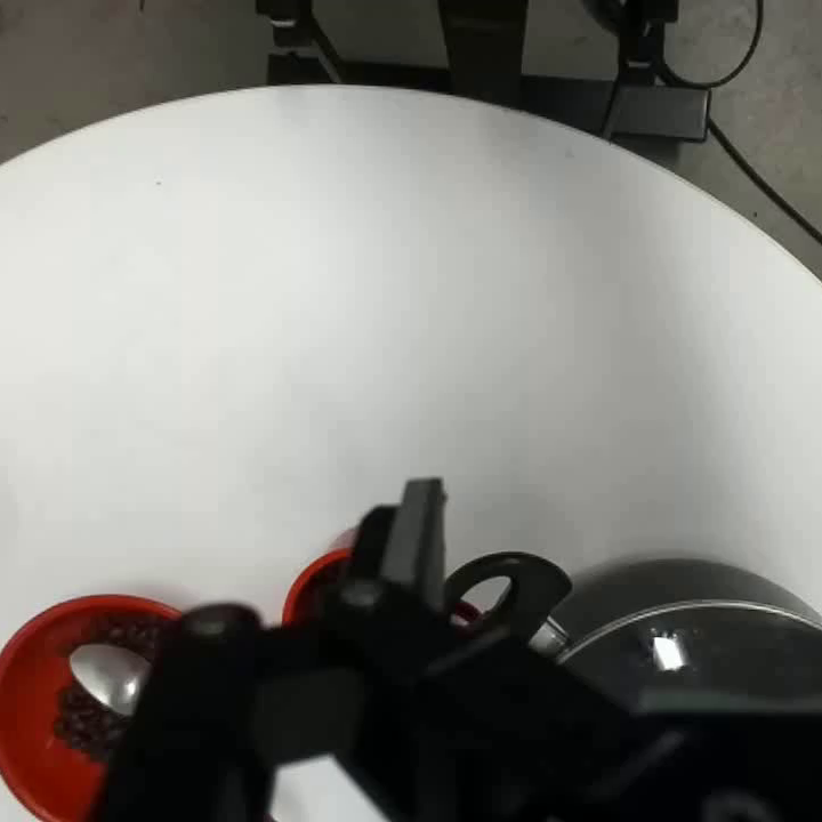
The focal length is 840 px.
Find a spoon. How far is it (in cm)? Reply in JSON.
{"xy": [112, 669], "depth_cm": 54.1}
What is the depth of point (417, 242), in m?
0.521
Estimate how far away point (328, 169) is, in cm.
51.5
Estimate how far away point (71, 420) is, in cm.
54.0
